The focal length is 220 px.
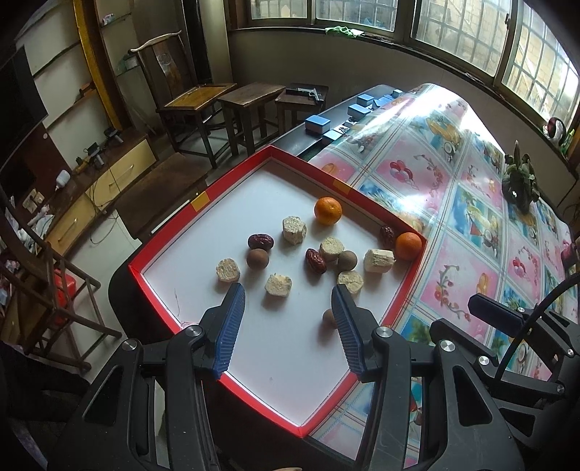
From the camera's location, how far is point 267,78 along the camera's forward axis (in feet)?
4.769

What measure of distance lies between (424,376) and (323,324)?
157mm

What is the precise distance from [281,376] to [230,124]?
1.471m

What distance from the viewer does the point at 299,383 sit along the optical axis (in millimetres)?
185

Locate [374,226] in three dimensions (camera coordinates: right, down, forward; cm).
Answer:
(11.5, -1.4, 27.9)

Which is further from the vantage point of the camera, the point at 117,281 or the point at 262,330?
the point at 117,281

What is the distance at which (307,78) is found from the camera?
1321mm

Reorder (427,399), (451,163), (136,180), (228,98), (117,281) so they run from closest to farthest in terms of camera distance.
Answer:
1. (427,399)
2. (117,281)
3. (451,163)
4. (228,98)
5. (136,180)

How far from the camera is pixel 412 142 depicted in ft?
1.118

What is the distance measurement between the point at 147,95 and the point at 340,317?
77.01 inches

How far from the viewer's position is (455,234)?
277 mm

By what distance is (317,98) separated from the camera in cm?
103.2

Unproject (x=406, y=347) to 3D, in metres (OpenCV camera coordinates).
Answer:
(0.044, 0.041, 0.066)

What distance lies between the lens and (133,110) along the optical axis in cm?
126.8

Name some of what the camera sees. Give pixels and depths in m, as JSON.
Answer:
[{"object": "dark red date", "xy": [388, 236], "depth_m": 0.254}, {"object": "shallow red-walled tray", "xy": [165, 238], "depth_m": 0.246}, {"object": "flowered plastic tablecloth", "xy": [452, 225], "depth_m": 0.286}]

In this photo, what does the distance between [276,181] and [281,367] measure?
9.43 inches

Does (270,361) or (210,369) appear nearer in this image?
(210,369)

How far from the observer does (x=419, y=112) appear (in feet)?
1.196
